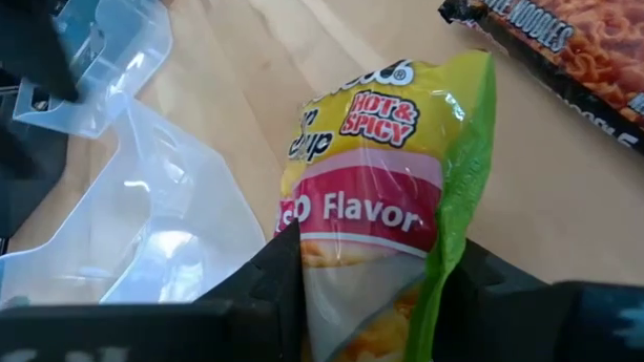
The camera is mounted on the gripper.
**As seen in the photo, which lies farther from the camera: the spot at pixel (330, 296) or the spot at pixel (556, 120)?**
the spot at pixel (556, 120)

**What's the distance between the yellow noodle packet @ (386, 209) and the spot at pixel (387, 6)?**
191 mm

**Can you tell me which is farther away, the spot at pixel (208, 50) or the yellow noodle packet @ (386, 209)?**
the spot at pixel (208, 50)

**From the camera, how far is the spot at pixel (534, 235)?**
134 mm

**How far away does the spot at pixel (426, 281) sit from the point where this was shot?**
69 mm

**Which is farther away in this picture, the spot at pixel (387, 6) or the spot at pixel (140, 61)?**
the spot at pixel (140, 61)

